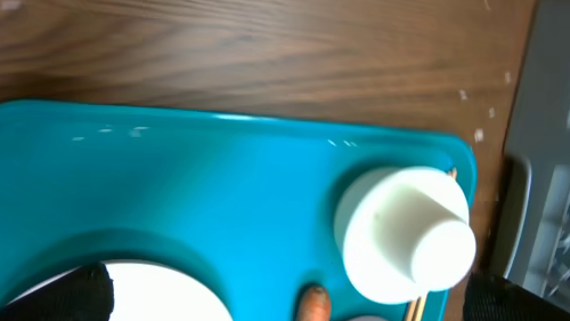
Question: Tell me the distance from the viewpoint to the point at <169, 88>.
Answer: The z-distance from the camera to the point at <169, 88> is 264 mm.

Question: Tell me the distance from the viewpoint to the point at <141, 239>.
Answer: The z-distance from the camera to the point at <141, 239> is 285 mm.

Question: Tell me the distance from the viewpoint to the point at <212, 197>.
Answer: The z-distance from the camera to the point at <212, 197> is 293 mm.

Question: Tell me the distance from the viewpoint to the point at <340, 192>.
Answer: The z-distance from the camera to the point at <340, 192> is 327 mm.

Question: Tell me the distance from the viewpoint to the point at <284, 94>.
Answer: The z-distance from the camera to the point at <284, 94> is 291 mm.

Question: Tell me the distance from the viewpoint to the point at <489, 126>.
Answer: The z-distance from the camera to the point at <489, 126> is 362 mm.

